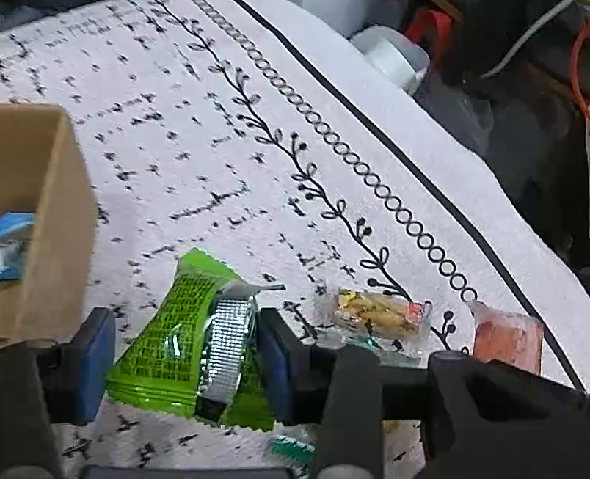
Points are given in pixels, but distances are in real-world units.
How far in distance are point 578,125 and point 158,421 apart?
0.654 meters

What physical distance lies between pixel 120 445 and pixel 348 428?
0.183 metres

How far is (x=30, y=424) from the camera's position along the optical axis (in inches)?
2.69

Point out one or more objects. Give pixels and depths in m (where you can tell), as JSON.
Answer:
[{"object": "cardboard box", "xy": [45, 169]}, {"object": "green packet", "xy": [172, 337], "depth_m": 0.136}]

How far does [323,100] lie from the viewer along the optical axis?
376 mm

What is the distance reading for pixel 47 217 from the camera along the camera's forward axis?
0.594 feet

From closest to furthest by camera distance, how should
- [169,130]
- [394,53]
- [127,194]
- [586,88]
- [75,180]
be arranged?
[75,180] → [127,194] → [169,130] → [586,88] → [394,53]

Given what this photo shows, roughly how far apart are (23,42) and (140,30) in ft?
0.299

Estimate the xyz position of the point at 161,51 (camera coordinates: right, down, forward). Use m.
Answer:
(-0.095, -0.137, 0.372)

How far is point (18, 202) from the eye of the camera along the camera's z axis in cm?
25.3

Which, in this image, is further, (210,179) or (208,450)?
(210,179)

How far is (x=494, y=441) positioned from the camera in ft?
0.232

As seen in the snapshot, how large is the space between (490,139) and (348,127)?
478 mm

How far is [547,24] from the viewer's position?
1.949 feet

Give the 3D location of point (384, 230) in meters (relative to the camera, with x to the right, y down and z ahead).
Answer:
(0.053, -0.005, 0.324)

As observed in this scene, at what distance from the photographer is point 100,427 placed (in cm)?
22.8

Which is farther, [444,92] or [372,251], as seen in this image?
[444,92]

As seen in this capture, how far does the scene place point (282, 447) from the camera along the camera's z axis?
0.768ft
